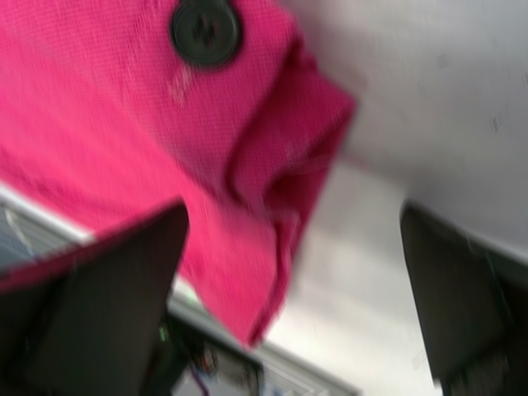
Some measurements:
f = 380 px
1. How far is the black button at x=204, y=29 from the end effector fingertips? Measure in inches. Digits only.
3.0
